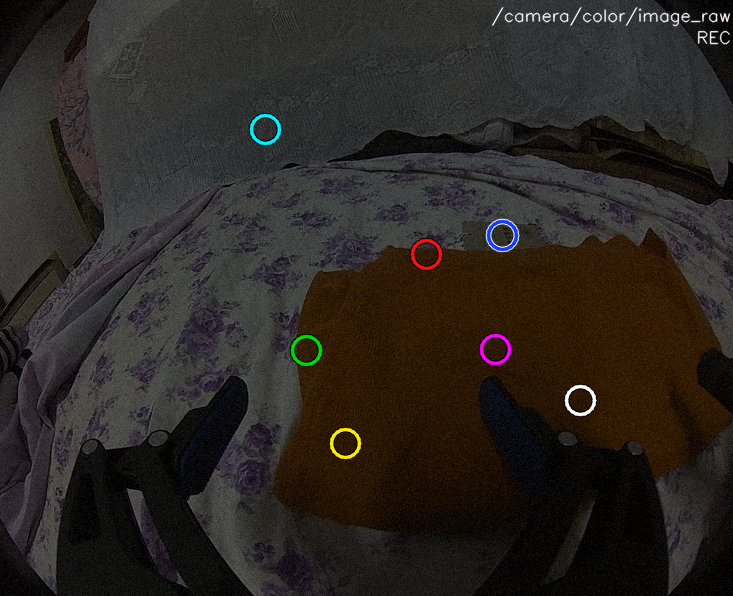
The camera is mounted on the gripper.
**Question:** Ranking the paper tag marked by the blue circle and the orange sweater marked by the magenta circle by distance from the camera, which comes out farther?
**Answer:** paper tag

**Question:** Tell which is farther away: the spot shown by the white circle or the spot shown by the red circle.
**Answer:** spot shown by the red circle

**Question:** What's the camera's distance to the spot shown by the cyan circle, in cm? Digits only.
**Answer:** 51.1

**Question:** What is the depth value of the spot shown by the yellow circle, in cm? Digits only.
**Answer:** 11.0

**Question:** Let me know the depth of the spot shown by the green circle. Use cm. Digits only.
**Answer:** 16.2

